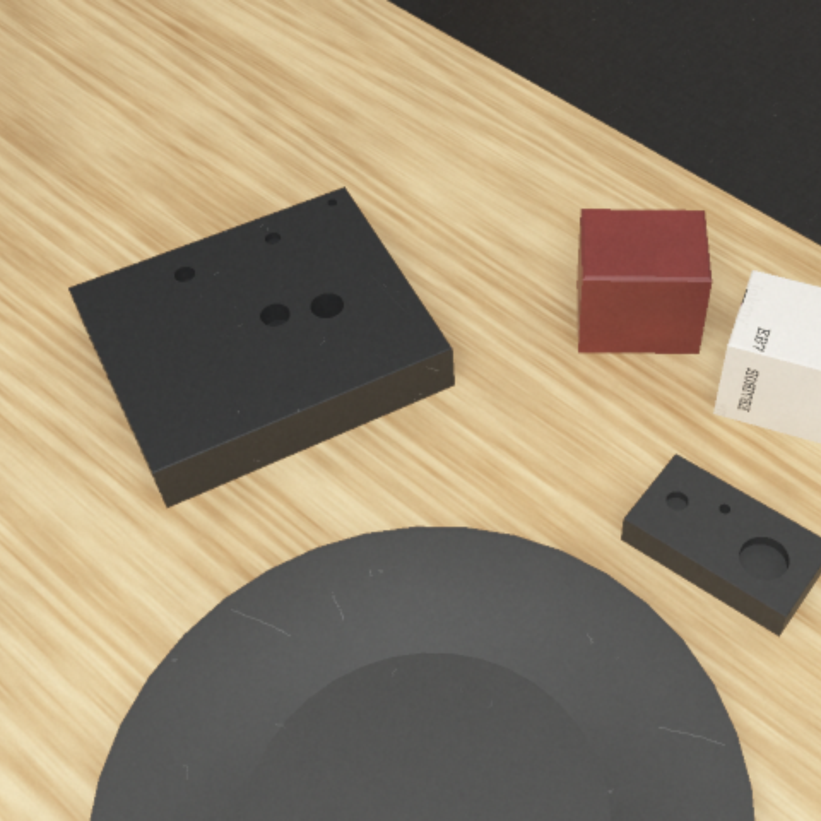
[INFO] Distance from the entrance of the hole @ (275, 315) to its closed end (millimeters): 11
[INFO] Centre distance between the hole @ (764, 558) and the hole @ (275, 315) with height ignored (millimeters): 227
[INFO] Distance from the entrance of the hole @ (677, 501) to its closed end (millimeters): 5
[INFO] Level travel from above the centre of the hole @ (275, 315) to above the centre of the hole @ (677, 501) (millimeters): 187
